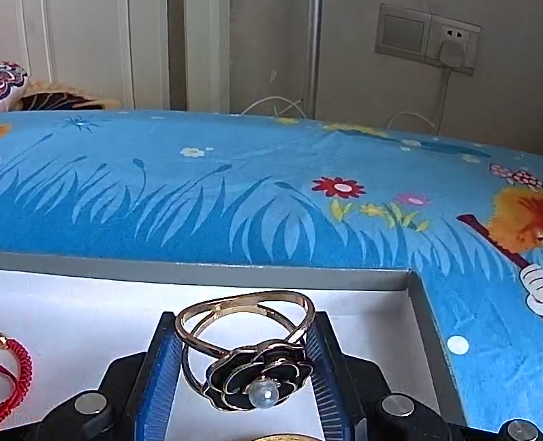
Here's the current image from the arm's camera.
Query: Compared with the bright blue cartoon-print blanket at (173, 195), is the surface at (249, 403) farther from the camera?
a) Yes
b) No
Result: b
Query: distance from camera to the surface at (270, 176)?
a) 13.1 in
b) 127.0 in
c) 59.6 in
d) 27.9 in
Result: a
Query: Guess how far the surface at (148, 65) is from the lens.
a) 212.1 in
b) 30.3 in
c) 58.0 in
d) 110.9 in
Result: b
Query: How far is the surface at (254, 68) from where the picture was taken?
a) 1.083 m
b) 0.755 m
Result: b
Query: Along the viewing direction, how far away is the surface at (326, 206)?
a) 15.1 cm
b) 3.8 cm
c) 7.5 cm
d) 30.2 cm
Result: d
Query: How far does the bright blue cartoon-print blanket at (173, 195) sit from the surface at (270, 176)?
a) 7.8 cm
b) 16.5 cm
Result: a
